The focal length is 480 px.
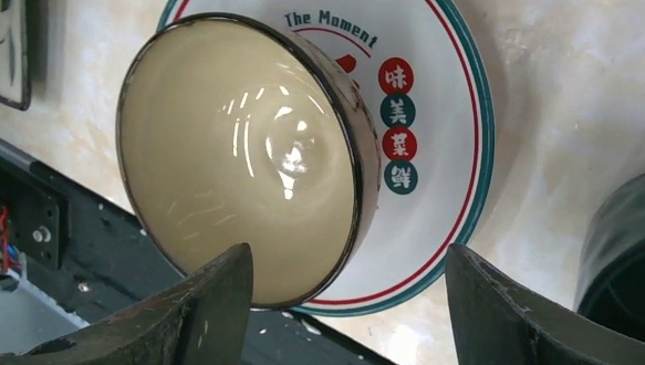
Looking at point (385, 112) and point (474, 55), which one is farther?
point (385, 112)

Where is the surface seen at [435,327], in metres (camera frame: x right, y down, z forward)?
(0.063, 0.080, 0.259)

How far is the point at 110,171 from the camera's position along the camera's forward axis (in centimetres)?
35.9

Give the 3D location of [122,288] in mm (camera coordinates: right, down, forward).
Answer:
(-154, 82, 382)

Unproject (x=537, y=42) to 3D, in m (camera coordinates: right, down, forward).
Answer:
(0.092, -0.060, 0.198)

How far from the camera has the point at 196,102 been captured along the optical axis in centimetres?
23.6

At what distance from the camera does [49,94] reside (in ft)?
1.214

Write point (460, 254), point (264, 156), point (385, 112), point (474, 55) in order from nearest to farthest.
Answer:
point (460, 254), point (474, 55), point (385, 112), point (264, 156)

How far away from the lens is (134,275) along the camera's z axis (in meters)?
0.372

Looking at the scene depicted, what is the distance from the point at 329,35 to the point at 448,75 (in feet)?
0.219

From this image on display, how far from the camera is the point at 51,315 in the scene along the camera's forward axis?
44.5cm

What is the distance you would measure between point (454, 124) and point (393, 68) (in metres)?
0.041

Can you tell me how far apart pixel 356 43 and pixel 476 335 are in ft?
0.535

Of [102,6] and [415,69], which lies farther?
[102,6]

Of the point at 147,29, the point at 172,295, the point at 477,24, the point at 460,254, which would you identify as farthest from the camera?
the point at 147,29

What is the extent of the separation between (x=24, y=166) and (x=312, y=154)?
0.933 ft

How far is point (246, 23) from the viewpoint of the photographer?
7.27 inches

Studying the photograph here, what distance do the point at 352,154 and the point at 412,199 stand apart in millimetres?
74

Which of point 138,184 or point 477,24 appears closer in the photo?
point 477,24

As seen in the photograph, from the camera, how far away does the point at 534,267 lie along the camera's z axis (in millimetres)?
223

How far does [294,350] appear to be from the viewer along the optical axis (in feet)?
1.028

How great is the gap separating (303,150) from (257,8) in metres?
0.078

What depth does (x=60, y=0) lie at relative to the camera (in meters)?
0.337
